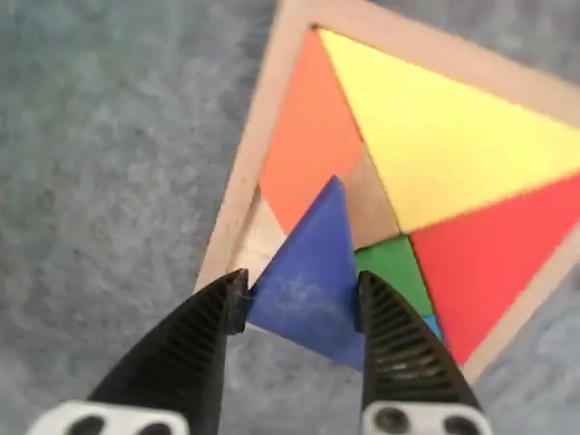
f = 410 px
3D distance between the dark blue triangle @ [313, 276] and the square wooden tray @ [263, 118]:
5.1cm.
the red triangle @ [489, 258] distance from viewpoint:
15.2cm.
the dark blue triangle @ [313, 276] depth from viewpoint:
12.1cm.
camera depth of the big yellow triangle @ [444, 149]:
13.1cm.
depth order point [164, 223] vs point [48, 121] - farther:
Point [164, 223].
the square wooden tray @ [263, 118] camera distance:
12.7cm.
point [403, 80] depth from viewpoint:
12.1cm.
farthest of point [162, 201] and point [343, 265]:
Point [162, 201].
